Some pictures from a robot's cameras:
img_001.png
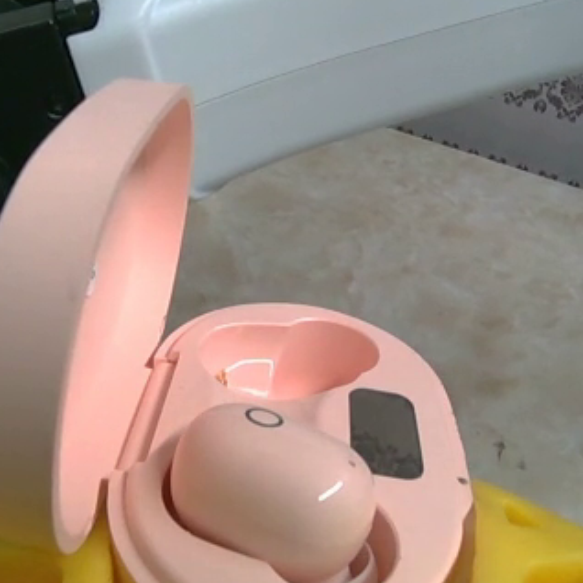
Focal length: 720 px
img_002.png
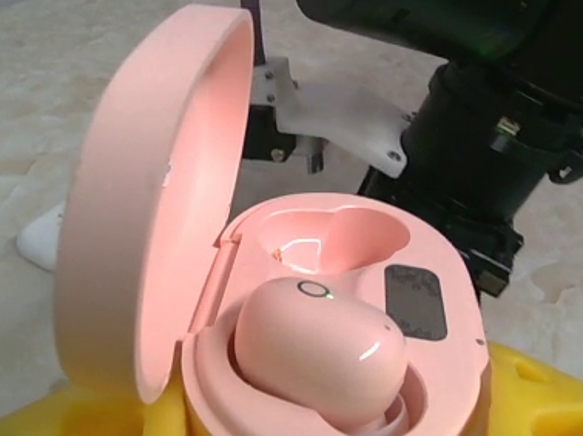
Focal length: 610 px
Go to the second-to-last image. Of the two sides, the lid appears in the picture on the left.
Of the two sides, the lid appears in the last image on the left.
